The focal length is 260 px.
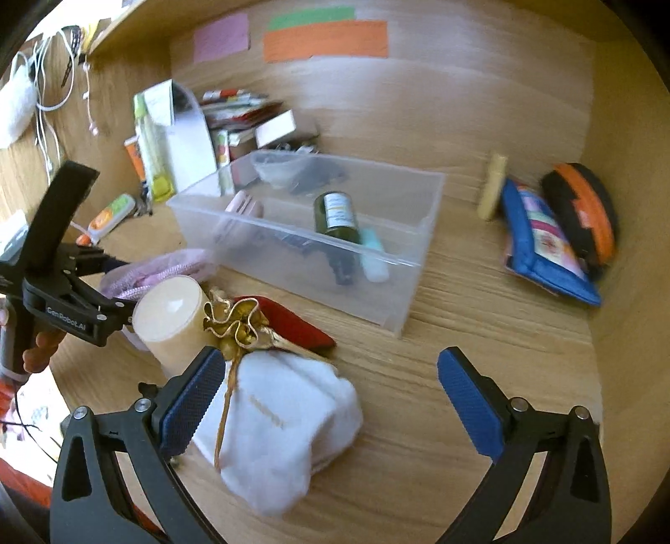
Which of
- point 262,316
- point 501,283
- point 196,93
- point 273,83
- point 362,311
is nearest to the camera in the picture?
point 262,316

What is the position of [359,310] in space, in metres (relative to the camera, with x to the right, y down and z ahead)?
(0.022, 0.025, 0.201)

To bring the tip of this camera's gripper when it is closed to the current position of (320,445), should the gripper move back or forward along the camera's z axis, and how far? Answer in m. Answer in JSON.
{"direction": "back", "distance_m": 0.030}

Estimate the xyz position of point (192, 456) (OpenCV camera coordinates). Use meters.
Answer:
(-0.094, 0.121, 0.126)

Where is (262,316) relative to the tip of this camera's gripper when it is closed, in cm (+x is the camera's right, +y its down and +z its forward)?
(-3.8, -1.6, 0.6)

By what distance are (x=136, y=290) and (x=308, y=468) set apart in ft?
0.56

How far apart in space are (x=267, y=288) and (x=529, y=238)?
0.859 ft

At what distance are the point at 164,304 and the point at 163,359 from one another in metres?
0.04

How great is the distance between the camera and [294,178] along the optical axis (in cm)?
33.3

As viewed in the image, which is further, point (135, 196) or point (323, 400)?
point (135, 196)

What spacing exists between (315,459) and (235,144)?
395 millimetres

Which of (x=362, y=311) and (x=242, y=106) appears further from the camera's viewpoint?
(x=242, y=106)

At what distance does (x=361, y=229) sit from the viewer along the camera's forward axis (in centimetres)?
30.2

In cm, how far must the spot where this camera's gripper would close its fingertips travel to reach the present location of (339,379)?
1.8

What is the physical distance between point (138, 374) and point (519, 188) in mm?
470

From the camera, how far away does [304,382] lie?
0.12 m

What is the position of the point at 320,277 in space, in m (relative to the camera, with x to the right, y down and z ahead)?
(-0.008, -0.001, 0.195)

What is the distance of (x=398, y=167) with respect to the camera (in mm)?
260

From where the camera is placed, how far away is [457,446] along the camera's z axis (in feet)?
0.43

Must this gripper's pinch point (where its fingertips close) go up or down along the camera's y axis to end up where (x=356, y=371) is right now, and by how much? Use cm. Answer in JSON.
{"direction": "down", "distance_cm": 3.1}

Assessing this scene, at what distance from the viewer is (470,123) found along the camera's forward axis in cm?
27.9

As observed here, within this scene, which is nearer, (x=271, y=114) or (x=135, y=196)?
(x=271, y=114)

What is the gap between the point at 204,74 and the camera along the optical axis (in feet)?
1.16

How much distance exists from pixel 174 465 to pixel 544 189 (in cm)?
48.6

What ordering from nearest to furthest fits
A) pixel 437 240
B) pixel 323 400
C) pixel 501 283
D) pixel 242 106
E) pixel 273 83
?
1. pixel 323 400
2. pixel 501 283
3. pixel 437 240
4. pixel 242 106
5. pixel 273 83

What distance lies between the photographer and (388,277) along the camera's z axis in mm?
159

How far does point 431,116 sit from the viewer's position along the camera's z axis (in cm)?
29.9
